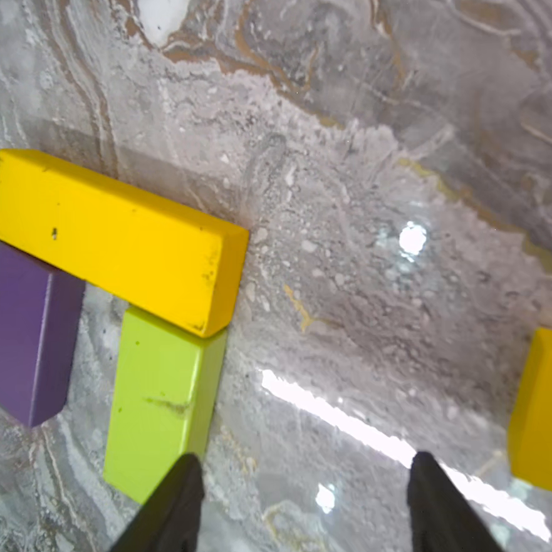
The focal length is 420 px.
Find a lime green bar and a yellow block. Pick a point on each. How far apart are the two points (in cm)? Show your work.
Lime green bar: pixel (168, 364), depth: about 12.7 cm
Yellow block: pixel (131, 241), depth: about 12.5 cm
Difference across the image: about 3.6 cm
Depth difference = 12.7 - 12.5 = 0.2 cm
Total distance = sqrt(difference across the image^2 + depth difference^2) = sqrt(3.6^2 + 0.2^2) = 3.6 cm
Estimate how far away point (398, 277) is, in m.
0.11
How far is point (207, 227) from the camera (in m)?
0.12
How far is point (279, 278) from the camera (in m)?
0.13
